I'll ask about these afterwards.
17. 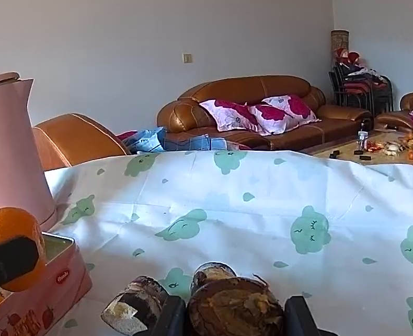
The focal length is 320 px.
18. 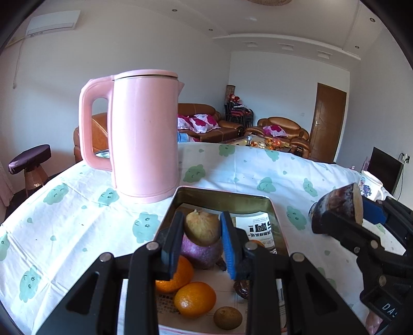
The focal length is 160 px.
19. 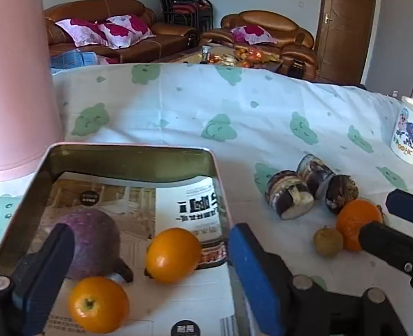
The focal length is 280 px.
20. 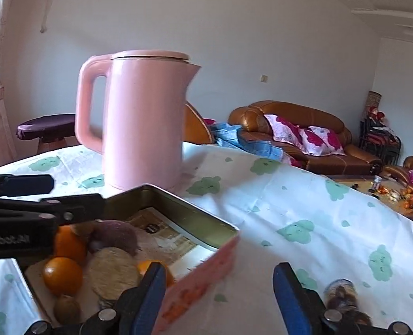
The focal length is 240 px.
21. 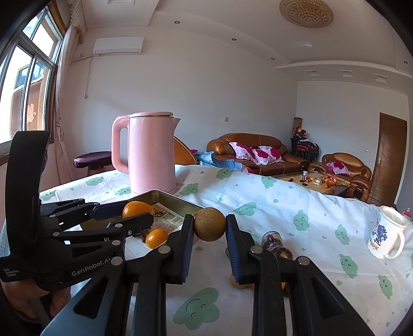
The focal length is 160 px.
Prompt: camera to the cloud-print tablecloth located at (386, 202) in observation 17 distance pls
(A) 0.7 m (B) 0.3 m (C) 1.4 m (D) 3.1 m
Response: B

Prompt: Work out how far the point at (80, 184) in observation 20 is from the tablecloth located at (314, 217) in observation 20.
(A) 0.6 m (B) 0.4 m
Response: B

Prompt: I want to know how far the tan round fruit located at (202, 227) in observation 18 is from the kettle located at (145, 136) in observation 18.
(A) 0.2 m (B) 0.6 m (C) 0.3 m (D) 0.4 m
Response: A

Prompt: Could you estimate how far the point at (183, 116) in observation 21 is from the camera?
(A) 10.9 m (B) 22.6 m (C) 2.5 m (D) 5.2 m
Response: C

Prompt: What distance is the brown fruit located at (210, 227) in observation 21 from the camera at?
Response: 0.1 m.

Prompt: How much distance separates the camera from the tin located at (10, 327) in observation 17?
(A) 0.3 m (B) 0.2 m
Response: B

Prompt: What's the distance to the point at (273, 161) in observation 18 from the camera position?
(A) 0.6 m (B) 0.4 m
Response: B

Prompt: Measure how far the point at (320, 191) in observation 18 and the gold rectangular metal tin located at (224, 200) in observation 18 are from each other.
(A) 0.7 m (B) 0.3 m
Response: B

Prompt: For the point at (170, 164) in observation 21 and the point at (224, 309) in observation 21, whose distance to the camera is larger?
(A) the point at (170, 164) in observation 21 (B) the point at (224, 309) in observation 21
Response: A

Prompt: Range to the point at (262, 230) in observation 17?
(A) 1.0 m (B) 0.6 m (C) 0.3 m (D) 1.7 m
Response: C

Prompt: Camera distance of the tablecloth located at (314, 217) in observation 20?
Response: 0.4 m.

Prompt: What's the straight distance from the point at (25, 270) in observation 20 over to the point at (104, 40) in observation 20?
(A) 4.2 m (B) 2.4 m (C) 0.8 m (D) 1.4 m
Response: B

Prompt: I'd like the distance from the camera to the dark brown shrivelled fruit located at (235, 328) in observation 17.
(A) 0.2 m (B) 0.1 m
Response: B

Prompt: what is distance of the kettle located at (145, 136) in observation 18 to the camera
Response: 0.2 m.

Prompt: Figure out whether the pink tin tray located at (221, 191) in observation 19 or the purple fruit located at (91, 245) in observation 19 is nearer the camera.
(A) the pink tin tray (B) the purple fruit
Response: B

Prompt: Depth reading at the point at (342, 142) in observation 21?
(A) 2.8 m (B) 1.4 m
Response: A

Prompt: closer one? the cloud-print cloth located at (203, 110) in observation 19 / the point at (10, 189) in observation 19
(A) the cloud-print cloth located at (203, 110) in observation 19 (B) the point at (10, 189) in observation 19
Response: B

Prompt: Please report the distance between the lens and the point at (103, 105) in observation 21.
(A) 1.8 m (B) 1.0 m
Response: A

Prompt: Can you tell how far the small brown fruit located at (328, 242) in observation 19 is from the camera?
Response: 0.2 m.

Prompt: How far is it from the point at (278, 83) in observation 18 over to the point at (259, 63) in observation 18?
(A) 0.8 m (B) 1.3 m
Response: A

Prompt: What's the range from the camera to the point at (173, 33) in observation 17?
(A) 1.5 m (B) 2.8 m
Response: B

